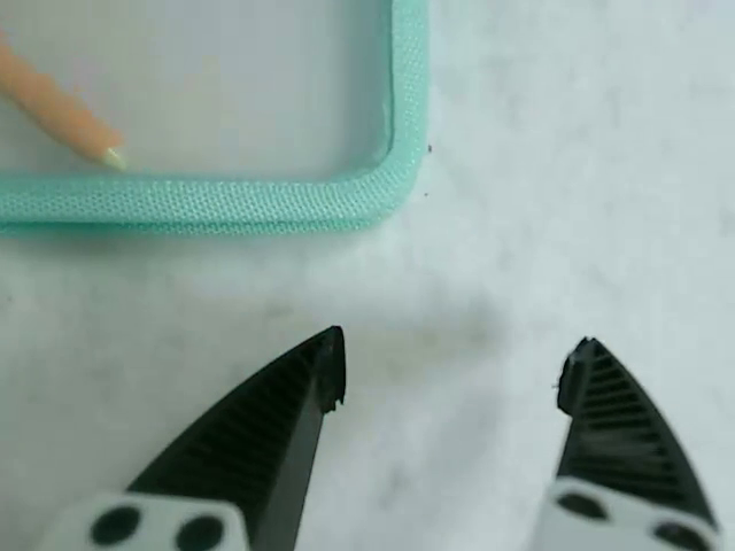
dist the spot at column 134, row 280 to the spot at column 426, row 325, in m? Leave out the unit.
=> 0.09
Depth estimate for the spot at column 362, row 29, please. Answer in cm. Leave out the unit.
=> 17
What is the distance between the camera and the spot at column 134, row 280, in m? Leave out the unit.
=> 0.16
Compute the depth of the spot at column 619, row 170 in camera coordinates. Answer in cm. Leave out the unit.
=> 16
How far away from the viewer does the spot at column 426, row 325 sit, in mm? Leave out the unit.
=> 160
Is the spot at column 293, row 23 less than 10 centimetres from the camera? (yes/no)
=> no
